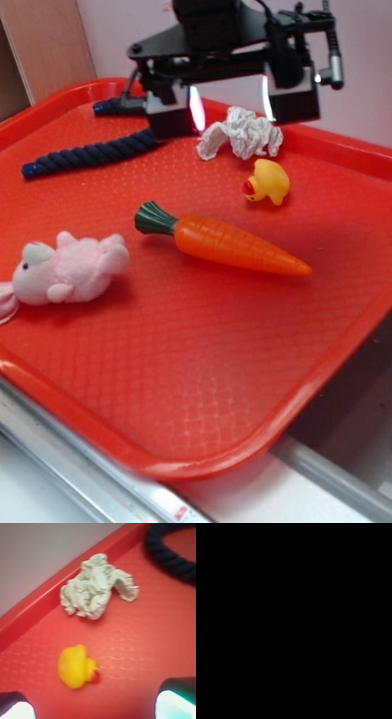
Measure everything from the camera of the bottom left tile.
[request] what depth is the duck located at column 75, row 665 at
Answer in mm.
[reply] 122 mm
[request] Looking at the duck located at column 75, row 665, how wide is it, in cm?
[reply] 2.9 cm
